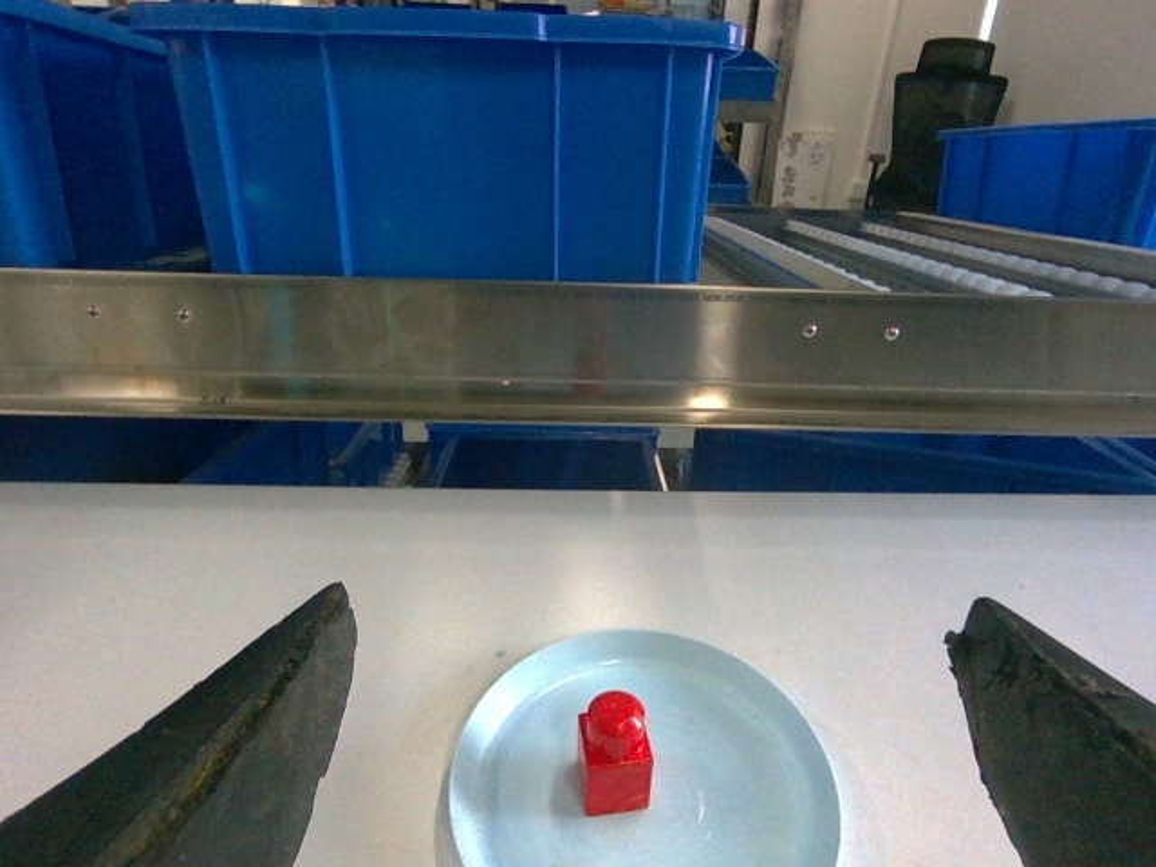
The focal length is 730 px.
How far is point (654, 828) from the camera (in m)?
0.34
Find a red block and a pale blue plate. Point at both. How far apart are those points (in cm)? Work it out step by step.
Red block: at (618, 754), depth: about 32.6 cm
Pale blue plate: at (757, 777), depth: about 35.7 cm
Gap across the image: about 7.4 cm
Depth gap = 35.7 - 32.6 = 3.1 cm
Distance = sqrt(gap across the image^2 + depth gap^2) = sqrt(7.4^2 + 3.1^2) = 8.0 cm
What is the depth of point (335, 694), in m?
0.09
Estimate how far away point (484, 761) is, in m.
0.36
